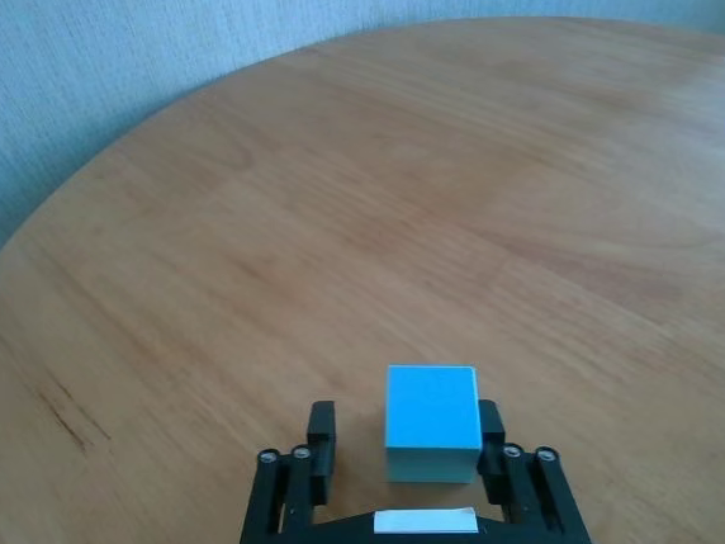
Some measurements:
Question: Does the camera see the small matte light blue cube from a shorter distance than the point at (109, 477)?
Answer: yes

